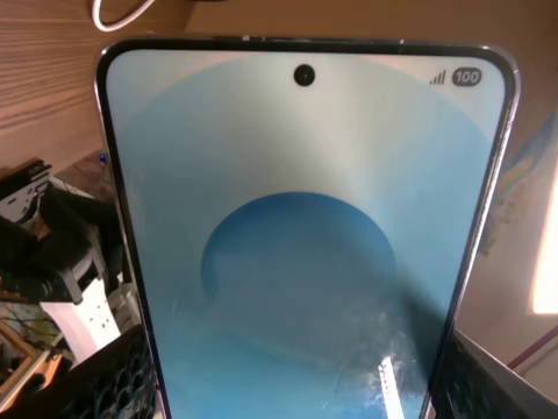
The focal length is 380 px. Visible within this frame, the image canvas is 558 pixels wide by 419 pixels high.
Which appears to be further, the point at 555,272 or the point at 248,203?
the point at 555,272

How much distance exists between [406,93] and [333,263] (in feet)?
0.114

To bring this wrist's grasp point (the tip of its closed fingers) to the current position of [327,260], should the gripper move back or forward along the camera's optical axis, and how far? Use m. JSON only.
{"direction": "back", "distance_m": 0.020}

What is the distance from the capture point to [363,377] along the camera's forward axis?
0.087 meters

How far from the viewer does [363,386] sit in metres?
0.088

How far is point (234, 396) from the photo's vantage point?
3.58 inches

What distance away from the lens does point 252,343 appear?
0.276ft

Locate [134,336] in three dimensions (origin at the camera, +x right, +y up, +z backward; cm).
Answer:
(-3.2, -2.8, -8.3)

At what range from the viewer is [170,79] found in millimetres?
63

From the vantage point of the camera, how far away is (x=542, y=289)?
6.552 ft

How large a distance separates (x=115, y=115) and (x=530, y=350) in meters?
2.949

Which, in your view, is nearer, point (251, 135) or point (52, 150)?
point (251, 135)

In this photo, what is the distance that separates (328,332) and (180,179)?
4.5cm

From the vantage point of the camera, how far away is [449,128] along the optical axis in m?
0.064

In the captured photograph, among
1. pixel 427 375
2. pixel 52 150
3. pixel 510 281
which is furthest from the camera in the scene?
pixel 510 281

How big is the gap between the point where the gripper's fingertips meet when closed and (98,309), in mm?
486

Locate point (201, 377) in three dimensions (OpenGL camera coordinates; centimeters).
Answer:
(-1.8, -3.9, -8.9)

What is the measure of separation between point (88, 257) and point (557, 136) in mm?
2805

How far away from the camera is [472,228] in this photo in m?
0.071

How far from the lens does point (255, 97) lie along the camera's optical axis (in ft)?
0.209

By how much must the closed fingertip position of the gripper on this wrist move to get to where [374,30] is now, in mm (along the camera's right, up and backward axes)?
(196, 405, -678)

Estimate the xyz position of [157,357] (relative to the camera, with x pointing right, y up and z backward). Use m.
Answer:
(-0.028, -0.034, -0.088)

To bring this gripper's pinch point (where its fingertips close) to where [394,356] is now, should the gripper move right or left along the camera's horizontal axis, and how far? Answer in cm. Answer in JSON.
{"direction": "right", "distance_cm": 2.3}

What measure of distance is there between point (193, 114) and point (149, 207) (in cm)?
2.0

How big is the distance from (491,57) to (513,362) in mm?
2942

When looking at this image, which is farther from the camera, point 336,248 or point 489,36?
point 489,36

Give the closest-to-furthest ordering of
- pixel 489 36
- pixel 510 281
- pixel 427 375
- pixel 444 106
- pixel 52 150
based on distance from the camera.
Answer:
1. pixel 444 106
2. pixel 427 375
3. pixel 52 150
4. pixel 489 36
5. pixel 510 281
